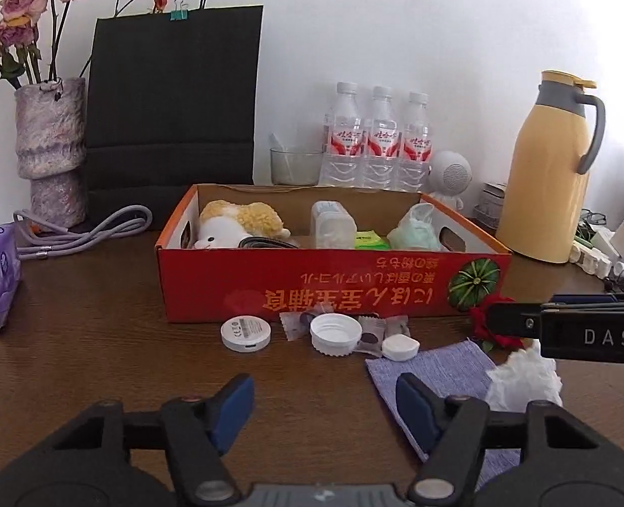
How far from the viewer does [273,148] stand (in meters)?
0.60

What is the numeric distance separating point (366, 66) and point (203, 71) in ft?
0.93

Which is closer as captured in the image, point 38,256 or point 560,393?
point 560,393

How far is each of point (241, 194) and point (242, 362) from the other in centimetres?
28.1

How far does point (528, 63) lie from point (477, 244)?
51.7cm

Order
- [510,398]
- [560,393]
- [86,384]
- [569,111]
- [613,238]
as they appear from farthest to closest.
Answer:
[613,238] → [569,111] → [560,393] → [86,384] → [510,398]

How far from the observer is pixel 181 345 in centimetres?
28.5

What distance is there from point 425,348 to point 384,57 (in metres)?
0.51

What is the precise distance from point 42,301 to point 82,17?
1.626 feet

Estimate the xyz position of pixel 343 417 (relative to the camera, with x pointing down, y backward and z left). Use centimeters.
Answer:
(10.7, -22.9, -2.0)

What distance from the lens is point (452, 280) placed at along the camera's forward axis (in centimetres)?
33.5

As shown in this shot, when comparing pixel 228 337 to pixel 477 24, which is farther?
pixel 477 24

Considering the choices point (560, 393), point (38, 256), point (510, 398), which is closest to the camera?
point (510, 398)

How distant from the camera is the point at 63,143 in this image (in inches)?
18.10

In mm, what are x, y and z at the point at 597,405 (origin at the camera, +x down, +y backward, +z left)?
(123, -232, -243)

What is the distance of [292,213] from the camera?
519 millimetres

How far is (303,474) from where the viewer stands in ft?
0.60

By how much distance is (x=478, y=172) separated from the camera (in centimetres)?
69.9

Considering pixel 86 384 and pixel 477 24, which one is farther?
pixel 477 24

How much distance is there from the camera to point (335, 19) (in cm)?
55.0

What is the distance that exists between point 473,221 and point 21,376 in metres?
0.75

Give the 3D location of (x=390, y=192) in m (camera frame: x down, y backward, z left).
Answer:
(-0.088, -0.531, -0.112)

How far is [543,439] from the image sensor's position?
6.4cm
